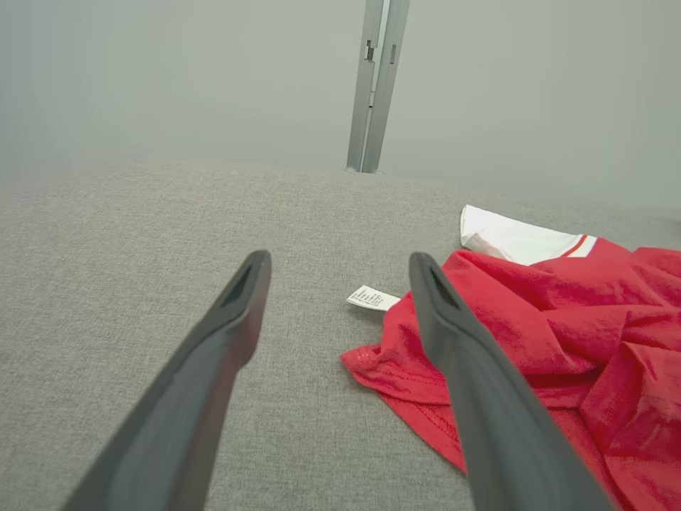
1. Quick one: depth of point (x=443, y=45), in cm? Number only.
66.1
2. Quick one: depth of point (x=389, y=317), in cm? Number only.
21.9
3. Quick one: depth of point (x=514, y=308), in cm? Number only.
21.4
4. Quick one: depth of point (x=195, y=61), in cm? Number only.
65.8
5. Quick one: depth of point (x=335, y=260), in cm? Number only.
29.4
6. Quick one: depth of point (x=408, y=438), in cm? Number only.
19.1
